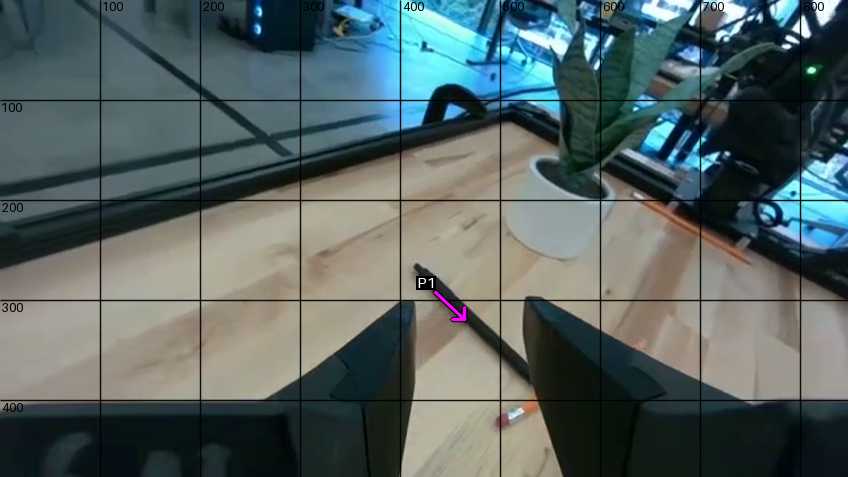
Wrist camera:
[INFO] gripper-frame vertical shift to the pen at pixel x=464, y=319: 12.2 cm down
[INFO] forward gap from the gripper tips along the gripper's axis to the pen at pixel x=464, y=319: 21.1 cm
